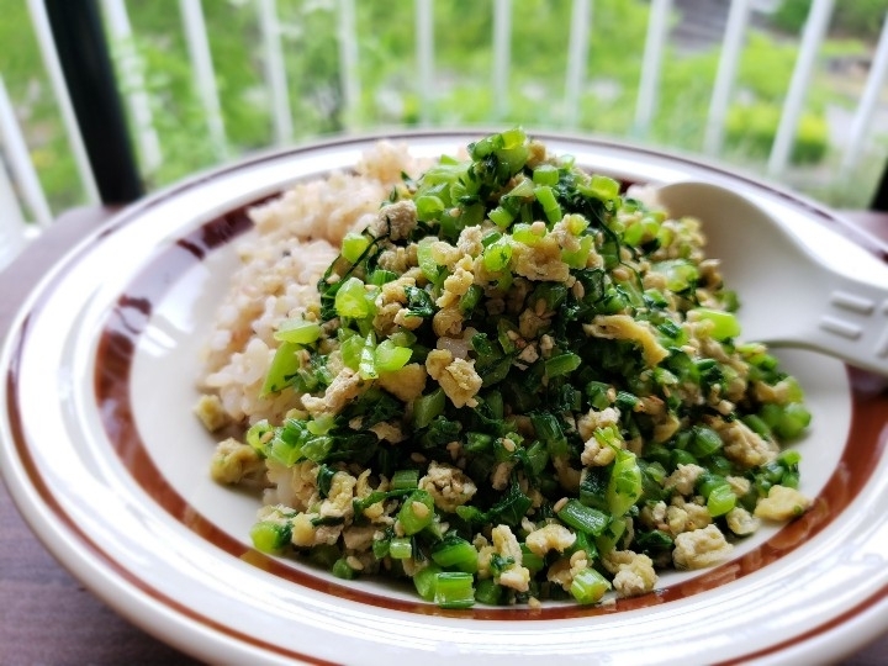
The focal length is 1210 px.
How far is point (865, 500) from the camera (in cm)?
27.8
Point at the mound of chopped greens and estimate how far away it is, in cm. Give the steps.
Position in the image: (523, 395)
Edge pixels: (267, 390), (799, 395)
Span in pixels = sqrt((799 - 267)^2 + (395 - 390)^2) = 532 px
Physical span: about 12.8 cm
Depth = focal length * physical span / span in pixels = 1210 * 12.8 / 532 = 29.1 cm
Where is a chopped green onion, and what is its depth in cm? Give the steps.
Position in the image: (624, 482)
Edge pixels: (619, 514), (629, 452)
Span in pixels = sqrt((629 - 619)^2 + (514 - 452)^2) = 63 px
Physical span: about 1.5 cm
Depth = focal length * physical span / span in pixels = 1210 * 1.5 / 63 = 28.8 cm
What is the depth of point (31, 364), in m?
0.302
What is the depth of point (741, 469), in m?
0.305
